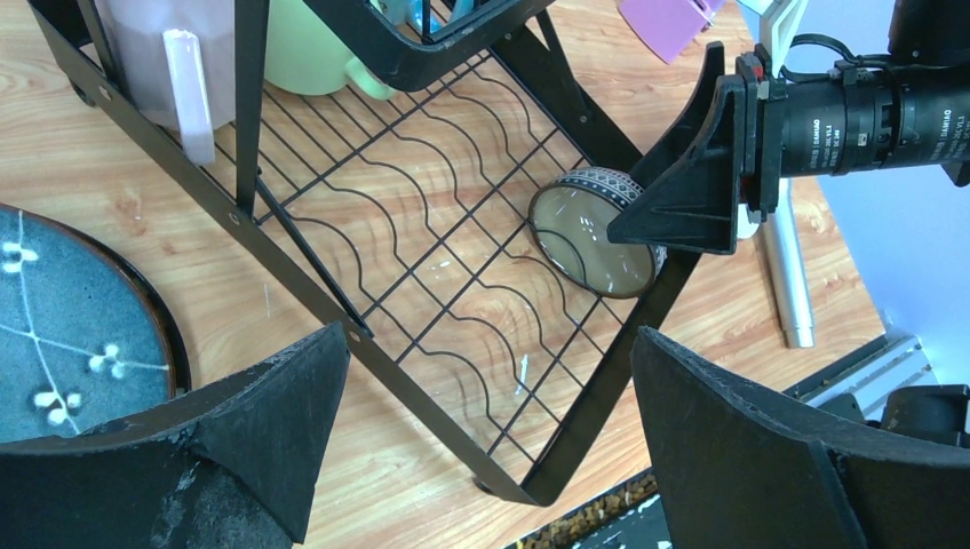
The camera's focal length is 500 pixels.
Which sideways direction is away from the green mug for the gripper, left or right? right
In comparison with the speckled plate near (95, 366), is the patterned bowl near (587, 195) positioned left or right in the photo? right
To reach the green mug, which vertical direction in the picture must the speckled plate near (95, 366) travel? up
Looking at this image, is the dish rack near (368, 191) to the left of the gripper? Yes
If the robot picked up the green mug, which way would it have to carry it in the image to reach the patterned bowl near (587, 195), down or up? down
So if the arm pushes the gripper 3 inches forward, do the fingertips end up past the dish rack near (368, 191) or not? No
